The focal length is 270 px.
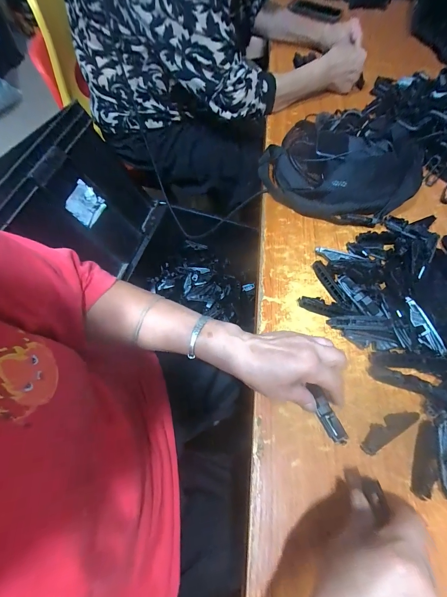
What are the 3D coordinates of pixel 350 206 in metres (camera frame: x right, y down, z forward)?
(0.220, -0.158, 0.469)

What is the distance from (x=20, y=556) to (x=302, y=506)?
251 mm

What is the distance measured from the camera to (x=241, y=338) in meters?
0.305

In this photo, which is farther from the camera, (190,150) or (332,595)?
(190,150)

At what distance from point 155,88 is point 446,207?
26.74 inches

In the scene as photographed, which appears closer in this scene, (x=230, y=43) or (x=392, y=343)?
(x=392, y=343)

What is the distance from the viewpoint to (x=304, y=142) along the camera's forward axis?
1.685ft

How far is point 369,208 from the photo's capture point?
0.463m

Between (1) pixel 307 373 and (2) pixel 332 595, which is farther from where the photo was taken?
(1) pixel 307 373

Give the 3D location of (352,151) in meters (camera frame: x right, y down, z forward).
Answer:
(0.230, -0.260, 0.483)

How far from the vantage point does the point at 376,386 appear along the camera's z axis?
355mm

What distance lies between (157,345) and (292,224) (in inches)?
12.13

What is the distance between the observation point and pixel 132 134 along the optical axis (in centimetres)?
68.3

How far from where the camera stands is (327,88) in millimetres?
661

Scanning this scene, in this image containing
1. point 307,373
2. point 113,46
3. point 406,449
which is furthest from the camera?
point 113,46

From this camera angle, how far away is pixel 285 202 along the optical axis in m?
0.485

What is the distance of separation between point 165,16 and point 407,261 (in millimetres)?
645

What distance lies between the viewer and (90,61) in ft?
2.067

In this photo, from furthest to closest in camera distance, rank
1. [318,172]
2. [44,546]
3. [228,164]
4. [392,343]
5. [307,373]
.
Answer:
[228,164] → [318,172] → [392,343] → [307,373] → [44,546]

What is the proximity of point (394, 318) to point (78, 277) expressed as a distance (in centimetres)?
39.7

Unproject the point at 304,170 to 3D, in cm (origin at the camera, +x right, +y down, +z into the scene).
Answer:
(14.7, -23.4, 49.7)

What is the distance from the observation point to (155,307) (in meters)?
0.322

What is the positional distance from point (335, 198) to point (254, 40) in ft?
3.547
